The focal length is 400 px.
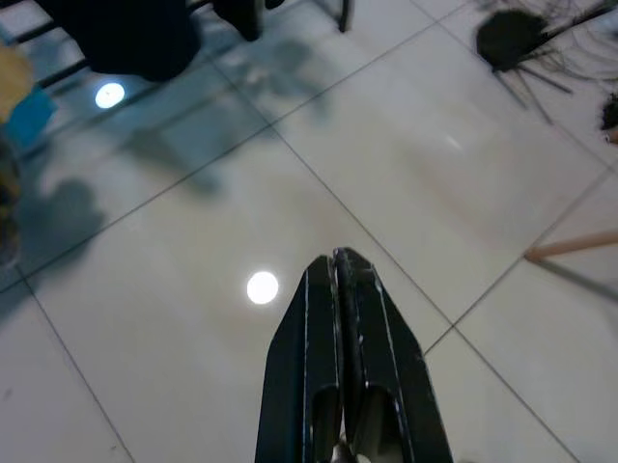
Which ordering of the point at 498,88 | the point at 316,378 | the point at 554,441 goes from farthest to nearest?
the point at 498,88 → the point at 554,441 → the point at 316,378

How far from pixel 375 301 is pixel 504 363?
85.3cm

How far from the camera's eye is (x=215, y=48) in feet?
3.323

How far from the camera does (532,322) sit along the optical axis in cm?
83.3

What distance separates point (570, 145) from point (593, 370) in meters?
0.552

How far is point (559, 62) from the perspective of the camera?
1.122 m

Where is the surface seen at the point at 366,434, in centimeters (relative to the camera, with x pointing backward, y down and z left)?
(-7.3, 3.9, -1.0)

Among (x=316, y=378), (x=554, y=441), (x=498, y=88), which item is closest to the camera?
(x=316, y=378)

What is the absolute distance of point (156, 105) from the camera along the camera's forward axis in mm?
926

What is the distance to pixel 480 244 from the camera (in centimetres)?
88.1

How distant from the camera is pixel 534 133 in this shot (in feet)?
3.305

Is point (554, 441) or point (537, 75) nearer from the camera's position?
point (554, 441)

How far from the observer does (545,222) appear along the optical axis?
0.916m

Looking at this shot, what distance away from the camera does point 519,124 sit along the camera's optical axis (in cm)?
101.2

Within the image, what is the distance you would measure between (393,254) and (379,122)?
0.339m

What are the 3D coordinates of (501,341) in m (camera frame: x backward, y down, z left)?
(-0.813, 0.237, -0.392)

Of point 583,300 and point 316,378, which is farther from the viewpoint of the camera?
point 583,300

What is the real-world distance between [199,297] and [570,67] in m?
1.181

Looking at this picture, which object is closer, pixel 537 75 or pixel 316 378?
pixel 316 378

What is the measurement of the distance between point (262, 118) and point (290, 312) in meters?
0.912

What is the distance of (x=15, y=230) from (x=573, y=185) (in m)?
1.212

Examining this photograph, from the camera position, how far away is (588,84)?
3.608ft

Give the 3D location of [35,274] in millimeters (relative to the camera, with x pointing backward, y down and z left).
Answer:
(-772, 92, 552)
